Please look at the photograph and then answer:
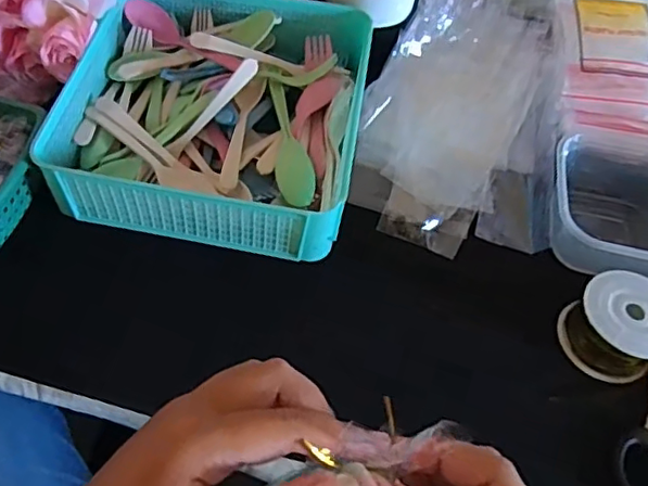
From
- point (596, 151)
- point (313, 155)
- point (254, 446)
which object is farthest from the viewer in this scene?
point (596, 151)

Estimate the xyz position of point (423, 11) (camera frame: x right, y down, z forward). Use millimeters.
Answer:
(100, -236, 632)

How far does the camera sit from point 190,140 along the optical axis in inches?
20.93

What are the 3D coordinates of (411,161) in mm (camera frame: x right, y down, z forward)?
(79, -76, 576)

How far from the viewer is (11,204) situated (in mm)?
477

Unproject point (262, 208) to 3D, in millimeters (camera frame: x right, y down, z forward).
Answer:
(-48, -26, 467)

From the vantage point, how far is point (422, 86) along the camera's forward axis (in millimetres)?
610

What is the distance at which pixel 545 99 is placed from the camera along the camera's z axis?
597 mm

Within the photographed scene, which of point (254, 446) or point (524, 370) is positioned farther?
point (524, 370)

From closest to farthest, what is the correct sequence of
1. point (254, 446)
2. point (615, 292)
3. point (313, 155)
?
point (254, 446) < point (615, 292) < point (313, 155)

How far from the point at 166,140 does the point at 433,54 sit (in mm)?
282

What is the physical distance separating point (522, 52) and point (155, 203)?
40.1cm

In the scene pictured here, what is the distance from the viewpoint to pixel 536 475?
49.3 centimetres

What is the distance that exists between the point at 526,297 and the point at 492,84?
21.8 cm

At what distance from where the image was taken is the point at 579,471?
0.488m

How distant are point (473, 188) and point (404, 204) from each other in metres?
0.069

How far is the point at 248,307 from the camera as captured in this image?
0.639m

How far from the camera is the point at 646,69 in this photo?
60.1cm

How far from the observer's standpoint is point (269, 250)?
0.504m

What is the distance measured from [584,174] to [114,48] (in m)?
0.452

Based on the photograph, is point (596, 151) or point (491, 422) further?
point (596, 151)

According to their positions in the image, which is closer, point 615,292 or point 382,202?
point 615,292

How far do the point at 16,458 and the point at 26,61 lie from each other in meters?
0.351
